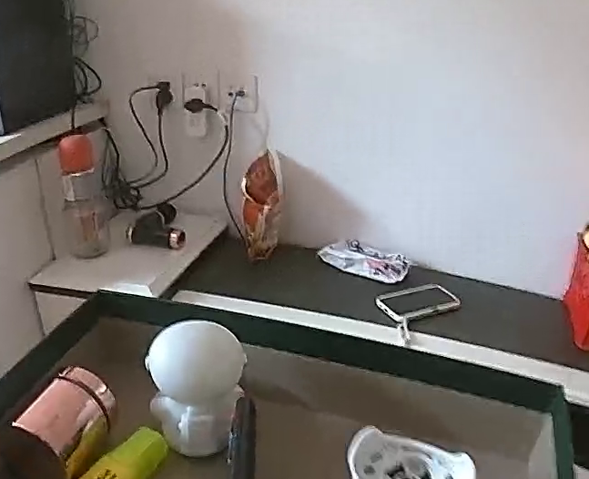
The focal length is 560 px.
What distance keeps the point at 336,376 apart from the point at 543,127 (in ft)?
3.196

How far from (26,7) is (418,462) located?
114.6cm

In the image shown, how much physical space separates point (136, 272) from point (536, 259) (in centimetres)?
85.7

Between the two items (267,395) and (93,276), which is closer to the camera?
(267,395)

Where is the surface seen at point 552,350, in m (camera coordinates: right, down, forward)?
(0.498, 0.177, 0.983)

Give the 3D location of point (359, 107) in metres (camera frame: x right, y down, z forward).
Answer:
(0.141, -0.281, 1.166)

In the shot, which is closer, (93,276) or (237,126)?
(93,276)

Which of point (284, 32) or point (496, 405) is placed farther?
point (284, 32)

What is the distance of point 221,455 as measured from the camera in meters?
0.278

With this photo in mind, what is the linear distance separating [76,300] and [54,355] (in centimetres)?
82.1

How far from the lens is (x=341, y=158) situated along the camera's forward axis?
1217 millimetres

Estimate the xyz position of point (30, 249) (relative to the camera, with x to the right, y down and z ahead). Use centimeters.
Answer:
(-53.1, 0.3, 106.1)

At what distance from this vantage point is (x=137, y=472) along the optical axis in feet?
0.813

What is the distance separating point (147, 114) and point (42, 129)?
26.7 centimetres

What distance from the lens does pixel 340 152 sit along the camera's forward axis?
121.2 centimetres

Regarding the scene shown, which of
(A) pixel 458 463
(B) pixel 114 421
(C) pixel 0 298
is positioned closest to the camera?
(A) pixel 458 463

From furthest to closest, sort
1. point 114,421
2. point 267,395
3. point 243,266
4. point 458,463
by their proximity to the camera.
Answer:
point 243,266, point 267,395, point 114,421, point 458,463

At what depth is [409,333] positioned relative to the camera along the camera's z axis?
987mm

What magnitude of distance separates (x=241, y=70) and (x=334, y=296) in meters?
0.525

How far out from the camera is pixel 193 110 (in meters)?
1.237

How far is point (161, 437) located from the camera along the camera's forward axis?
26.9 centimetres

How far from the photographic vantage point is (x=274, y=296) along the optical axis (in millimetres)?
1087

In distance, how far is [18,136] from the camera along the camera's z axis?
996 mm
